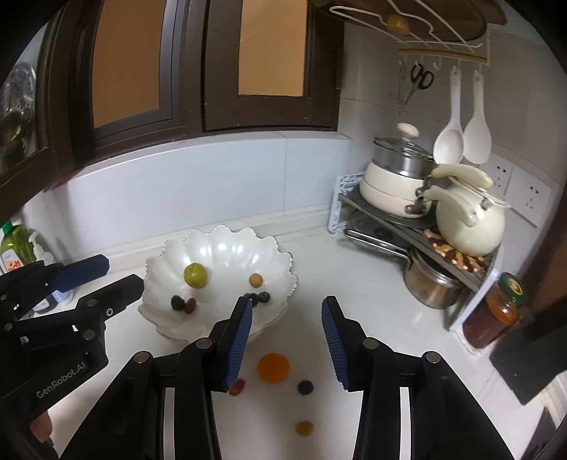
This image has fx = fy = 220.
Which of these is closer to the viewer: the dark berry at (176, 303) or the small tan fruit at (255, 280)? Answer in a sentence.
It looks like the dark berry is nearer.
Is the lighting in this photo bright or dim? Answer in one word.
Bright
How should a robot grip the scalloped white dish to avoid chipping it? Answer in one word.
Gently
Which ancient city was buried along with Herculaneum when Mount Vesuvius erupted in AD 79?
Pompeii
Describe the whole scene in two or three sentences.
A black robot arm and gripper reach over a white kitchen counter, where a scalloped white dish and several small fruit-like items lie. On the right, pots sit on and beside a corner rack, with white utensils and scissors hanging above. Dark-framed cabinets with tan panels hang over a white backsplash.
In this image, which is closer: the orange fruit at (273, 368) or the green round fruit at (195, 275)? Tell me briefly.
The orange fruit.
